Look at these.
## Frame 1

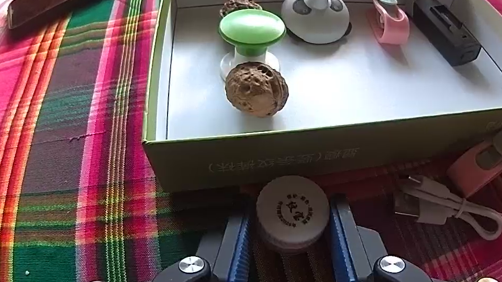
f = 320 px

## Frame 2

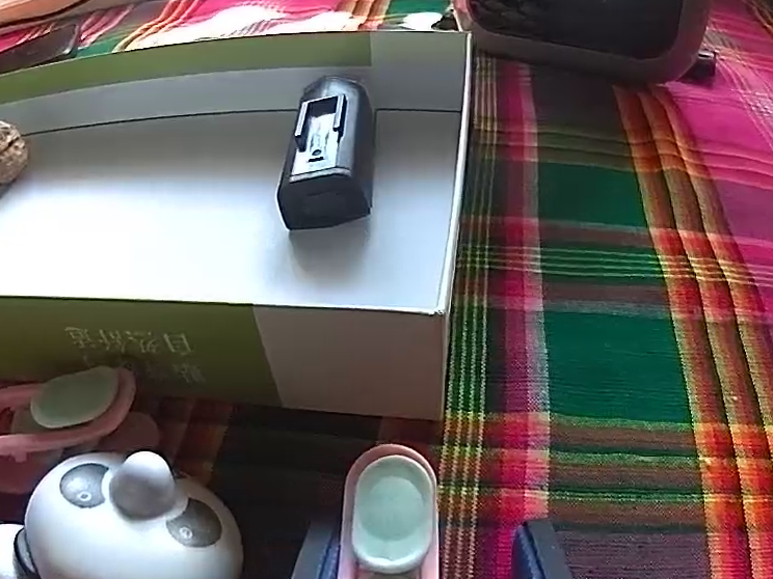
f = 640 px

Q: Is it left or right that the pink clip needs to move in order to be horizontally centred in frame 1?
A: left
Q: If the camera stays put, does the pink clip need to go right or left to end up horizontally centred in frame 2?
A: right
